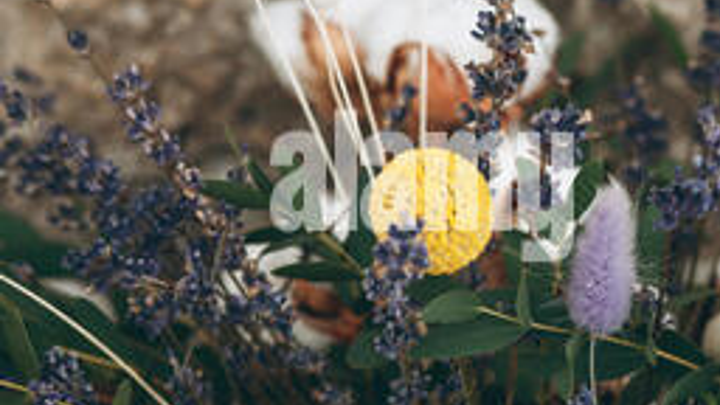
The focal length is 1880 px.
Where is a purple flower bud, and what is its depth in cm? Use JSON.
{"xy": [603, 265], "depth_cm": 39.8}
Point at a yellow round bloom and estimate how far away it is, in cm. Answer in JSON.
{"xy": [434, 203], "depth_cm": 43.6}
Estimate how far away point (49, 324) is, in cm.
49.4
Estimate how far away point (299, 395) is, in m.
0.53
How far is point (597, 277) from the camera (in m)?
0.40
